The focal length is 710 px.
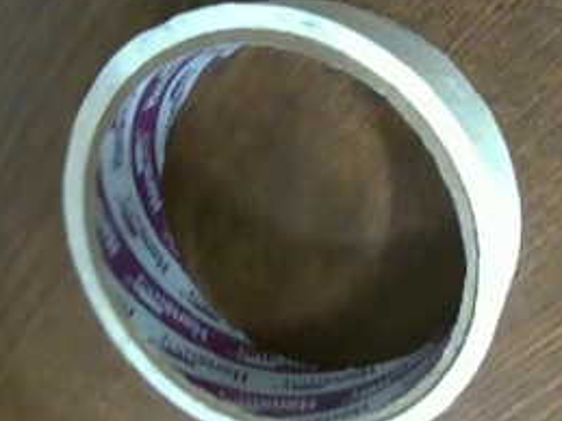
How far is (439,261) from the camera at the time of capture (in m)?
0.149

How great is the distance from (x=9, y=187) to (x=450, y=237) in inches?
4.55

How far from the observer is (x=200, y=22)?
0.130 metres

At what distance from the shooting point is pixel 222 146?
16.4 centimetres

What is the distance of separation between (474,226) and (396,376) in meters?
0.047

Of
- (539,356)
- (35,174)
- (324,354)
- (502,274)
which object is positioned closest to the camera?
(502,274)

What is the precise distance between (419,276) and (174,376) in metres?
0.058

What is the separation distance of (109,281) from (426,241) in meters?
0.068

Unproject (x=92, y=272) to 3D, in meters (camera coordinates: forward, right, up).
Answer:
(0.156, -0.039, -0.013)

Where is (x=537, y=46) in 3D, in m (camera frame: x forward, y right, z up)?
(0.128, 0.048, 0.031)

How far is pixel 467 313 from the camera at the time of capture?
0.122 metres

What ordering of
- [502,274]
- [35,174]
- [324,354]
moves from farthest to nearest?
[35,174]
[324,354]
[502,274]

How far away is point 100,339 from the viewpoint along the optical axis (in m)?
0.199

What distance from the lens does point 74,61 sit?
0.571 ft

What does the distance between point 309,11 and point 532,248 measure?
65 mm

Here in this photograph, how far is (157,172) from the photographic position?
0.553 feet

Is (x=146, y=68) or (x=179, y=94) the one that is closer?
(x=146, y=68)

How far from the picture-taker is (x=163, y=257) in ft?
0.562

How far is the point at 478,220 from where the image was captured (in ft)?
0.378

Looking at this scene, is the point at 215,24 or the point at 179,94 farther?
the point at 179,94

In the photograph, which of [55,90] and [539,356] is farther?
[55,90]

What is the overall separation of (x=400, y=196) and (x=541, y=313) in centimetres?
3.9

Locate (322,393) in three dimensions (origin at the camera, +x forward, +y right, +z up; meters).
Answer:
(0.156, 0.009, -0.041)
